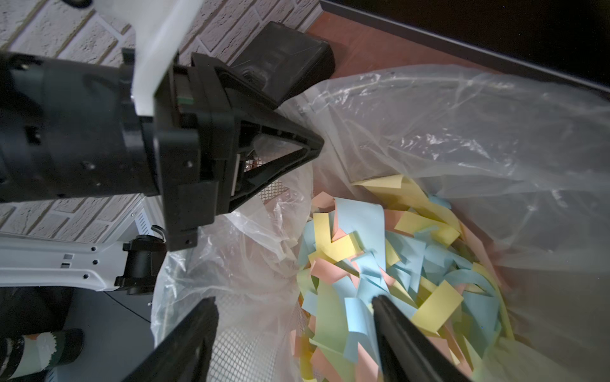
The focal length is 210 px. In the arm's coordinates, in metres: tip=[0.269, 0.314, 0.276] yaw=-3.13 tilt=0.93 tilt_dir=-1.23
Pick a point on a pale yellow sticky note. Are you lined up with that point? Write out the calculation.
Pale yellow sticky note: pixel (414, 223)
Going straight down, the gripper lands at: (347, 297)
Gap right in the image ≈ 0.066 m
Gap up in the image ≈ 0.059 m
Image right, in the arm's axes = (cos(yaw), sin(yaw)) = (cos(-3.13), sin(-3.13)) = (-1.000, -0.012)
Image up, in the arm's axes = (-sin(yaw), cos(yaw)) = (0.012, -1.000)
Move = gap right × image right + gap up × image up = 0.066 × (-1.000, -0.012) + 0.059 × (0.012, -1.000) = (-0.065, -0.060) m
New position = tip + move = (0.269, 0.314) + (-0.065, -0.060) = (0.204, 0.254) m
Length of the move = √((-0.065)² + (-0.060)²) = 0.088 m
Lined up (within 0.02 m)? 0.088 ≥ 0.02, so no
